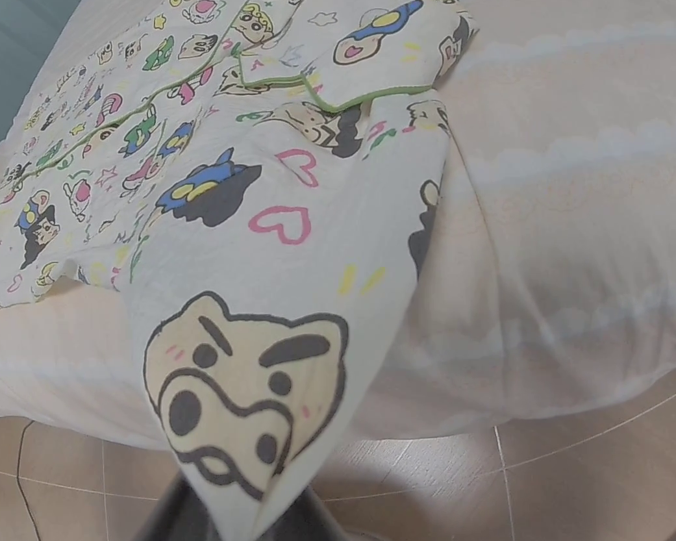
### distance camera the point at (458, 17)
Approx. 18 cm

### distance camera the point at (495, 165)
Approx. 16 cm

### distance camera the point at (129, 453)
Approx. 61 cm

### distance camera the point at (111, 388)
Approx. 19 cm

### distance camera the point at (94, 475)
Approx. 59 cm

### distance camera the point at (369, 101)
Approx. 16 cm

